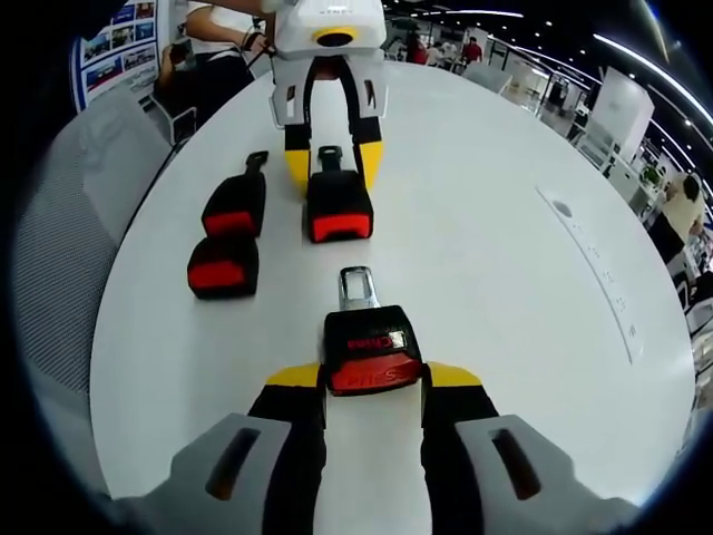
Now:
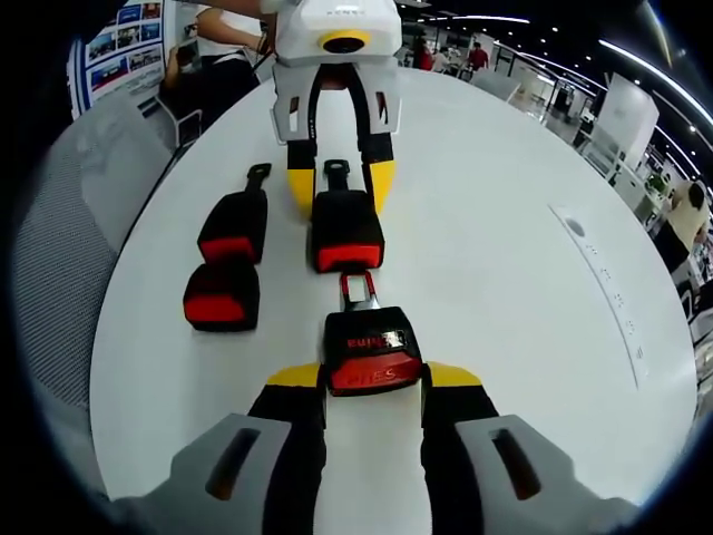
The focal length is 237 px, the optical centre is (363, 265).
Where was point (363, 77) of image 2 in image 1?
[353, 67]
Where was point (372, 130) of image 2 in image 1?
[361, 115]
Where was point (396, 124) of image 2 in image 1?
[383, 108]
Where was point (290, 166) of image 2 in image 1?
[287, 148]
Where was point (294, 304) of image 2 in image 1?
[291, 272]
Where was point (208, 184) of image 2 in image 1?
[209, 172]
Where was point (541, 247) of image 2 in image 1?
[528, 226]
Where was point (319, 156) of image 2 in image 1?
[313, 140]
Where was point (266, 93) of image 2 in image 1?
[263, 85]
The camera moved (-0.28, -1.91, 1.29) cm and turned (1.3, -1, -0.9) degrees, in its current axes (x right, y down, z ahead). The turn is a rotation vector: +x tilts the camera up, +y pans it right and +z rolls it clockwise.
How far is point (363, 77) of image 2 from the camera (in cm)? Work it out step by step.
Same point in image 1: (353, 67)
Lens distortion: too large to triangulate
Depth by eye: about 13.2 cm
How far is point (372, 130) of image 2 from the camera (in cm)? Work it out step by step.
Same point in image 1: (361, 115)
Lens distortion: too large to triangulate
Depth by eye: about 15.8 cm
